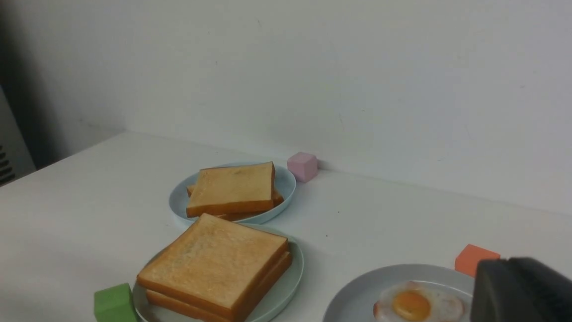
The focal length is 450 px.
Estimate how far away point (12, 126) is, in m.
1.087
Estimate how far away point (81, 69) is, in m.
0.954
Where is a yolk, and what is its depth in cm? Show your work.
Location: (411, 305)
Edge pixels: (392, 306), (430, 306)
Span in pixels = 430 - 392 = 38 px
True span ≈ 3.7 cm
Distance from the camera = focal length * true span / span in pixels = 450 * 3.7 / 38 = 43.8 cm
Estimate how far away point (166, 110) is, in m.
0.886
